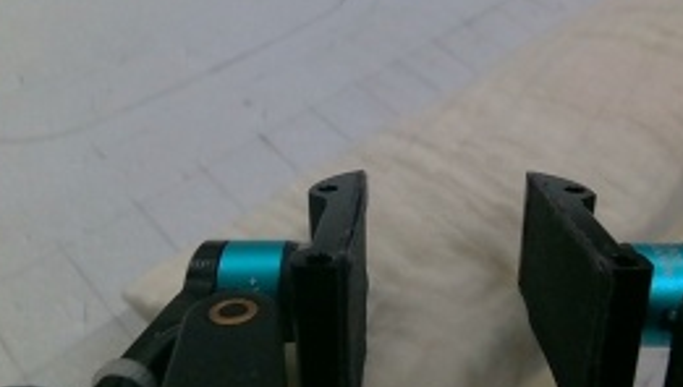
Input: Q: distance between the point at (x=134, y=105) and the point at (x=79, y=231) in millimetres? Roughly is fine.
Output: ~45 mm.
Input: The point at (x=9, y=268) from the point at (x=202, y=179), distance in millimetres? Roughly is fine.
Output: ~49 mm.
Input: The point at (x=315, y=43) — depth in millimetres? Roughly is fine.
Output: ~201 mm.
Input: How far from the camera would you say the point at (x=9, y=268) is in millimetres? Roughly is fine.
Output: ~138 mm.
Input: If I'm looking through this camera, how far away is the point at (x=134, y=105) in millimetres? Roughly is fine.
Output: ~174 mm.
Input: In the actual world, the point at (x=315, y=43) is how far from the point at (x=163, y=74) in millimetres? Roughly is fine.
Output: ~52 mm.
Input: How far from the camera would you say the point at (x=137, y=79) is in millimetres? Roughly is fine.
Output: ~181 mm.
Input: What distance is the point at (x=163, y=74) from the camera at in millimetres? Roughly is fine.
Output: ~184 mm.
